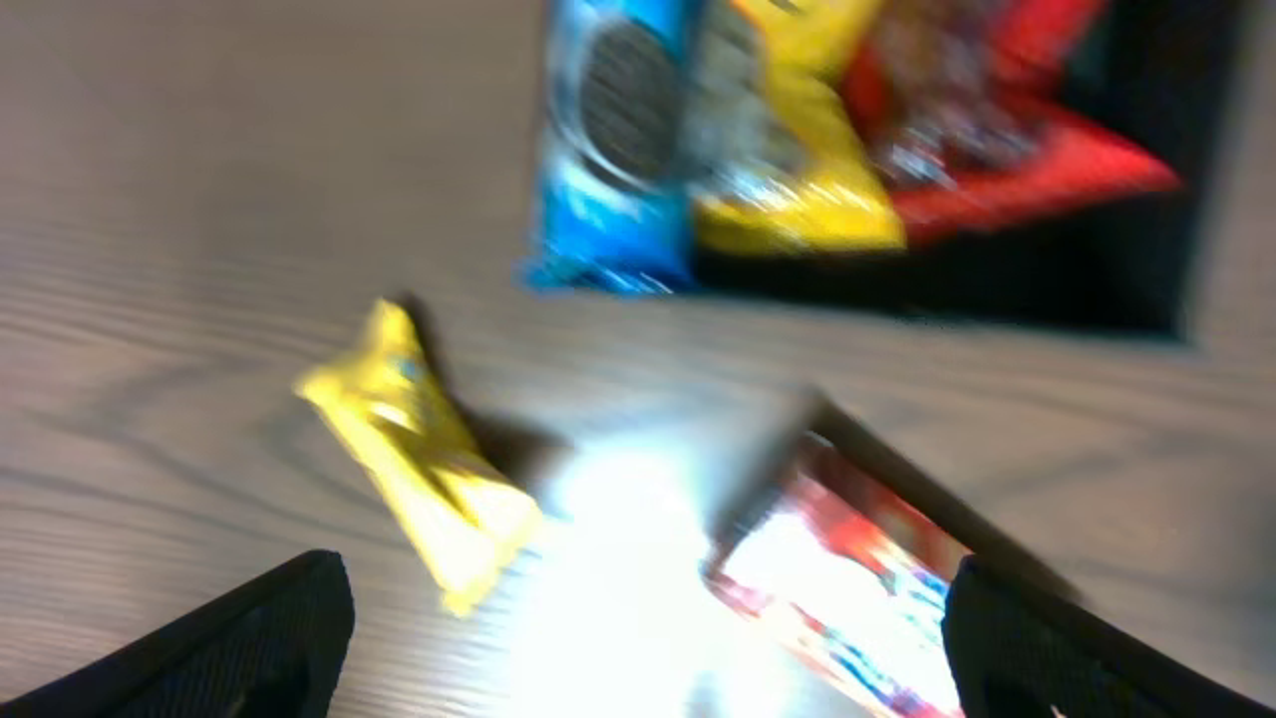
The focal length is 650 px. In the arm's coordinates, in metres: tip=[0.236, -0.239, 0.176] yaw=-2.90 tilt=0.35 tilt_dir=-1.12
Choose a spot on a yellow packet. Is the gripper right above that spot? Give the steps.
Yellow packet: at (467, 517)
Where the gripper would land: (672, 387)
Offset right in the picture ~ -0.083 m
Offset up in the picture ~ -0.053 m
Picture right, in the arm's axes = (cos(yaw), sin(yaw)) = (cos(-2.90), sin(-2.90)) = (-0.971, -0.239)
Picture up, in the arm's axes = (-sin(yaw), cos(yaw)) = (0.239, -0.971)
Move = offset right * picture right + offset up * picture up = -0.083 * (-0.971, -0.239) + (-0.053) * (0.239, -0.971) = (0.068, 0.071) m
Target = tip + move = (0.236, -0.239) + (0.068, 0.071) = (0.304, -0.168) m
Distance to move = sqrt(0.068**2 + 0.071**2) = 0.098 m
Lined up (within 0.02 m)? 0.098 >= 0.02, so no
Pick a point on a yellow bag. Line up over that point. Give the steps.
Yellow bag: at (790, 196)
Where the gripper would land: (672, 387)
Offset right in the picture ~ 0.040 m
Offset up in the picture ~ 0.074 m
Picture right, in the arm's axes = (cos(yaw), sin(yaw)) = (cos(-2.90), sin(-2.90)) = (-0.971, -0.239)
Picture up, in the arm's axes = (-sin(yaw), cos(yaw)) = (0.239, -0.971)
Move = offset right * picture right + offset up * picture up = 0.040 * (-0.971, -0.239) + 0.074 * (0.239, -0.971) = (-0.021, -0.081) m
Target = tip + move = (0.236, -0.239) + (-0.021, -0.081) = (0.215, -0.320) m
Distance to move = sqrt((-0.021)**2 + (-0.081)**2) = 0.084 m
Lined up before the move (within 0.02 m)? 0.084 >= 0.02, so no
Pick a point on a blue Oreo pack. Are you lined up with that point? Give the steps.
Blue Oreo pack: at (613, 222)
Where the gripper would land: (672, 387)
Offset right in the picture ~ -0.016 m
Offset up in the picture ~ 0.062 m
Picture right, in the arm's axes = (cos(yaw), sin(yaw)) = (cos(-2.90), sin(-2.90)) = (-0.971, -0.239)
Picture up, in the arm's axes = (-sin(yaw), cos(yaw)) = (0.239, -0.971)
Move = offset right * picture right + offset up * picture up = -0.016 * (-0.971, -0.239) + 0.062 * (0.239, -0.971) = (0.030, -0.056) m
Target = tip + move = (0.236, -0.239) + (0.030, -0.056) = (0.266, -0.295) m
Distance to move = sqrt(0.030**2 + (-0.056)**2) = 0.064 m
Lined up (within 0.02 m)? 0.064 >= 0.02, so no
